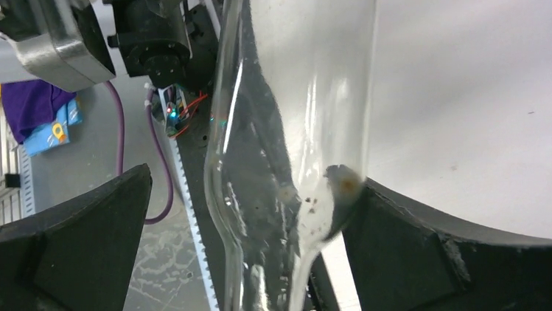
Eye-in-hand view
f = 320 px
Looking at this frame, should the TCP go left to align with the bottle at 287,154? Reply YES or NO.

NO.

